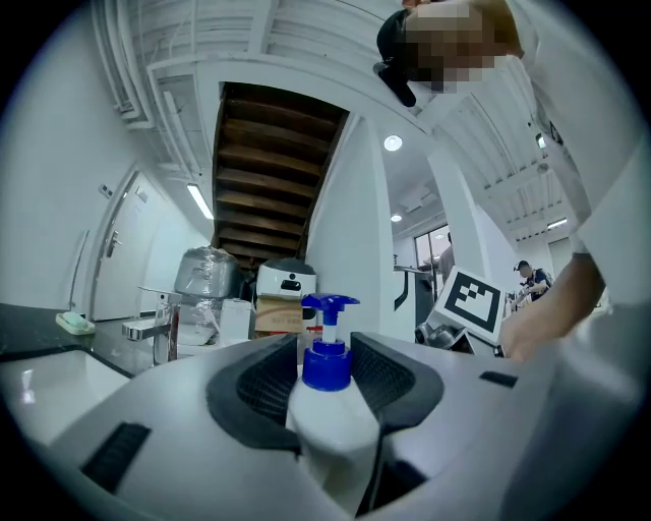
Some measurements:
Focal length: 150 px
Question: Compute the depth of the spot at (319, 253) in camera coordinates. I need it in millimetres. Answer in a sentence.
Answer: The depth is 1806 mm.

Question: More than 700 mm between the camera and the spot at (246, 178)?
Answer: Yes

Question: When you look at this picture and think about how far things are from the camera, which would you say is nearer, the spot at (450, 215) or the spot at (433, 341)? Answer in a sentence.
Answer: It looks like the spot at (433, 341) is nearer.

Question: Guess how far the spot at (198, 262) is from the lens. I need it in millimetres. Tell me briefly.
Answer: 1073 mm or so.

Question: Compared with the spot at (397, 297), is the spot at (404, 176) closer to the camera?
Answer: No

